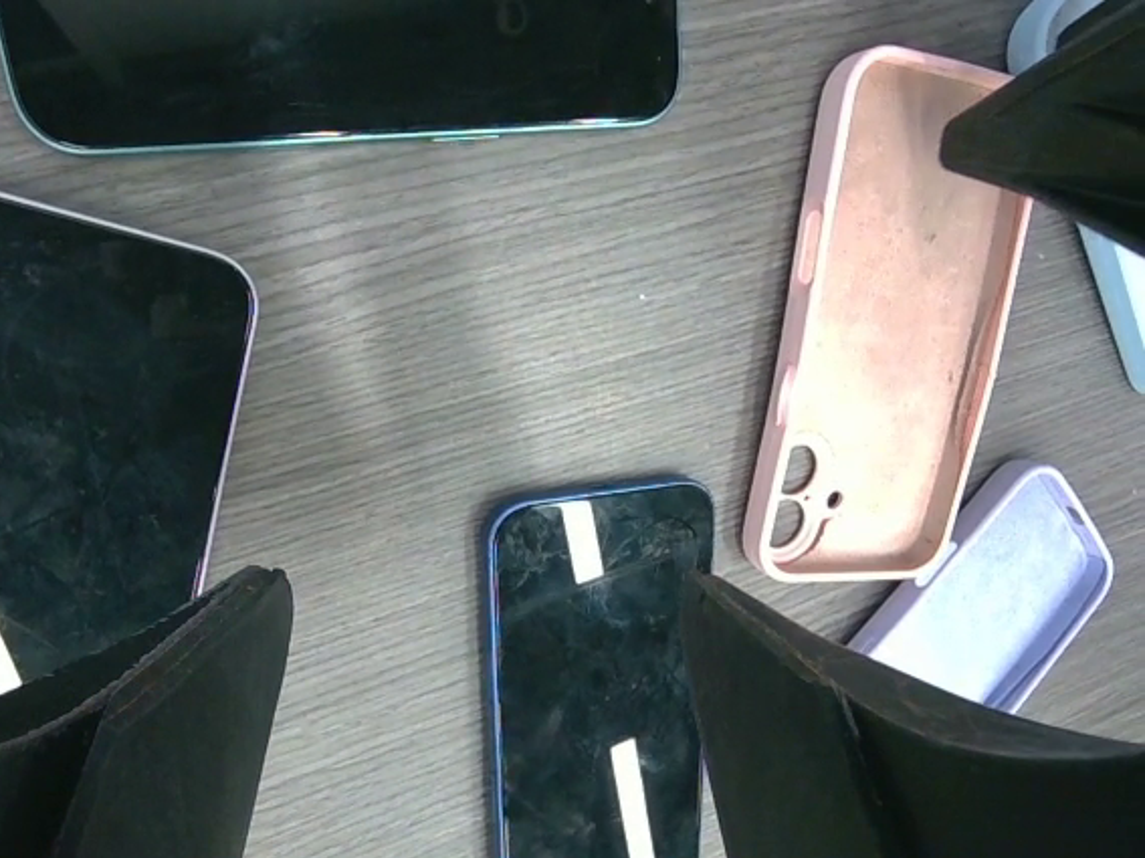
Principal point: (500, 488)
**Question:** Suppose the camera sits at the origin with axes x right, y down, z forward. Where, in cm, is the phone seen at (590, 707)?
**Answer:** (2.7, 6.5, 23.5)

